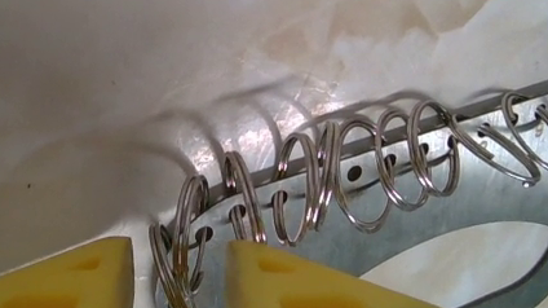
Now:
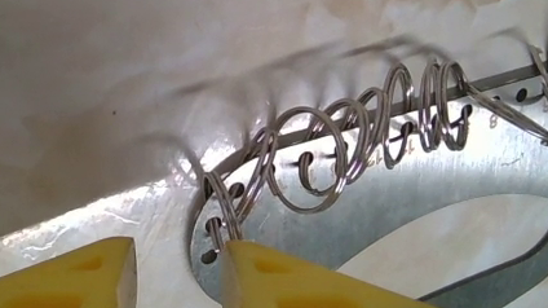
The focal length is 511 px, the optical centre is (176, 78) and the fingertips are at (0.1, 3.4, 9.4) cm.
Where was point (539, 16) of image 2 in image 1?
[510, 37]
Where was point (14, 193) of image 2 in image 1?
out of view
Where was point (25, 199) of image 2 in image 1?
out of view
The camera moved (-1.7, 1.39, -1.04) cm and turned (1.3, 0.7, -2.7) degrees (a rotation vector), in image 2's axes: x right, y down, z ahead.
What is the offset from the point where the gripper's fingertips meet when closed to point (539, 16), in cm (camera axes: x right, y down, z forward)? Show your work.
In image 1: (510, 37)
Lens distortion: small
With the camera's turn undone = (510, 37) rotated by (-1.3, -0.7, 2.7) degrees = (502, 64)
Disparity in y = 64 - 16 = 48 px
Pixels from centre = 64 - 78 = -14 px
Depth = (focal length * move down - pixels from centre * move ahead) / disparity = (511 * 1.39 - (-14) * (-1.04)) / 48 = (710.29 - 14.56) / 48 = 695.73 / 48 = 14.5 cm
Right of the camera ~ 10.5 cm
Down from the camera ~ -1.8 cm
From the fingertips = (right, down, depth) - fingertips = (10.5, -1.8, 14.5) - (0.1, 3.4, 9.4) = (10.4, -5.2, 5.1) cm
If I closed now, would that point be between the fingertips? no
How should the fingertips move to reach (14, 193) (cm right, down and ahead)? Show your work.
In image 1: out of view, so can't triangulate
Depth ~ 10.2 cm
Right of the camera = (x - centre x) * depth / focal length = (14 - 176) * 10.2 / 511 = -3.2 cm
Down from the camera = (y - centre y) * depth / focal length = (193 - 78) * 10.2 / 511 = 2.3 cm
From the fingertips = (right, down, depth) - fingertips = (-3.2, 2.3, 10.2) - (0.1, 3.4, 9.4) = (-3.3, -1.1, 0.8) cm
If I closed now, would that point be between the fingertips? maybe
